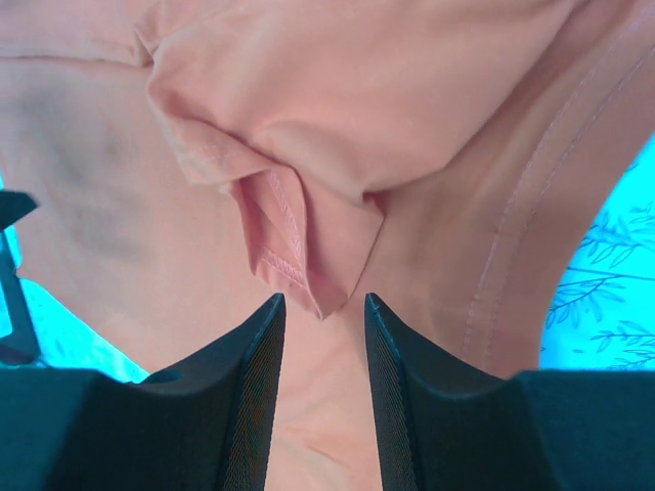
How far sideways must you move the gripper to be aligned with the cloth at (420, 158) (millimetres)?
right: 37 millimetres
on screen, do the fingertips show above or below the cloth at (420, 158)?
below
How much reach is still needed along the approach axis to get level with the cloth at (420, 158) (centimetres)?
approximately 4.6 centimetres
